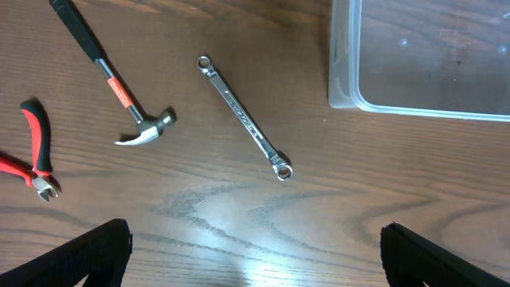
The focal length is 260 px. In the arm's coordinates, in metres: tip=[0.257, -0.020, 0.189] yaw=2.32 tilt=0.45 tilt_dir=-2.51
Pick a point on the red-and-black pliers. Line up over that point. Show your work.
Red-and-black pliers: pixel (36, 176)
Spot straight below the gripper: (245, 171)
Gap right in the picture ≈ -0.231 m
Gap up in the picture ≈ -0.008 m
Picture right, in the arm's axes = (cos(yaw), sin(yaw)) = (cos(2.32), sin(2.32)) = (-0.681, 0.732)
Picture up, in the arm's axes = (-sin(yaw), cos(yaw)) = (-0.732, -0.681)
Move = gap right × picture right + gap up × picture up = -0.231 × (-0.681, 0.732) + (-0.008) × (-0.732, -0.681) = (0.163, -0.164) m
Goal = tip + move = (0.257, -0.020) + (0.163, -0.164) = (0.420, -0.184) m
Distance to move = √(0.163² + (-0.164)²) = 0.231 m
Already lined up (within 0.02 m)? 0.231 ≥ 0.02, so no
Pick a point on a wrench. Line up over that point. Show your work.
Wrench: pixel (282, 167)
Spot straight below the gripper: (245, 171)
Gap right in the picture ≈ 0.040 m
Gap up in the picture ≈ 0.005 m
Picture right, in the arm's axes = (cos(yaw), sin(yaw)) = (cos(2.32), sin(2.32)) = (-0.681, 0.732)
Picture up, in the arm's axes = (-sin(yaw), cos(yaw)) = (-0.732, -0.681)
Move = gap right × picture right + gap up × picture up = 0.040 × (-0.681, 0.732) + 0.005 × (-0.732, -0.681) = (-0.031, 0.026) m
Goal = tip + move = (0.257, -0.020) + (-0.031, 0.026) = (0.226, 0.006) m
Distance to move = √((-0.031)² + 0.026²) = 0.040 m
Already lined up (within 0.02 m)? 0.040 ≥ 0.02, so no
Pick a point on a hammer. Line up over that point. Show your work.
Hammer: pixel (151, 127)
Spot straight below the gripper: (245, 171)
Gap right in the picture ≈ -0.103 m
Gap up in the picture ≈ 0.048 m
Picture right, in the arm's axes = (cos(yaw), sin(yaw)) = (cos(2.32), sin(2.32)) = (-0.681, 0.732)
Picture up, in the arm's axes = (-sin(yaw), cos(yaw)) = (-0.732, -0.681)
Move = gap right × picture right + gap up × picture up = -0.103 × (-0.681, 0.732) + 0.048 × (-0.732, -0.681) = (0.035, -0.108) m
Goal = tip + move = (0.257, -0.020) + (0.035, -0.108) = (0.292, -0.128) m
Distance to move = √(0.035² + (-0.108)²) = 0.114 m
Already lined up (within 0.02 m)? 0.114 ≥ 0.02, so no
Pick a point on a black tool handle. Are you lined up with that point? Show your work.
Black tool handle: pixel (33, 108)
Spot straight below the gripper: (245, 171)
Gap right in the picture ≈ -0.233 m
Gap up in the picture ≈ 0.067 m
Picture right, in the arm's axes = (cos(yaw), sin(yaw)) = (cos(2.32), sin(2.32)) = (-0.681, 0.732)
Picture up, in the arm's axes = (-sin(yaw), cos(yaw)) = (-0.732, -0.681)
Move = gap right × picture right + gap up × picture up = -0.233 × (-0.681, 0.732) + 0.067 × (-0.732, -0.681) = (0.110, -0.216) m
Goal = tip + move = (0.257, -0.020) + (0.110, -0.216) = (0.367, -0.236) m
Distance to move = √(0.110² + (-0.216)²) = 0.242 m
Lined up (within 0.02 m)? 0.242 ≥ 0.02, so no
